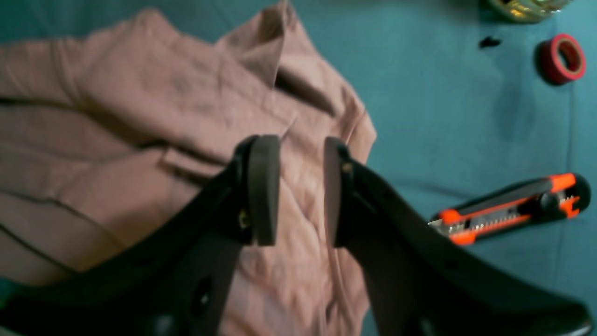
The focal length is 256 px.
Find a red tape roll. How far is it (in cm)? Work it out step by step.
Location: (562, 57)
Opposite edges: (552, 39), (572, 80)
Size in the image = sqrt((572 - 552)^2 + (80 - 39)^2) = 46 px
True size: about 4.5 cm
Depth = focal length * true size / size in the image = 256 * 4.5 / 46 = 25.0 cm
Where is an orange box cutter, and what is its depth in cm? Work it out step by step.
Location: (508, 209)
Opposite edges: (504, 189), (515, 228)
Size in the image = sqrt((515 - 504)^2 + (228 - 189)^2) = 41 px
True size: about 3.5 cm
Depth = focal length * true size / size in the image = 256 * 3.5 / 41 = 21.9 cm
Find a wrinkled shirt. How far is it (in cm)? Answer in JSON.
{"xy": [140, 131], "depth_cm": 20.1}
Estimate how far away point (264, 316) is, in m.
0.208
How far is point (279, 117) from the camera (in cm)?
21.6
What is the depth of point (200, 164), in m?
0.202
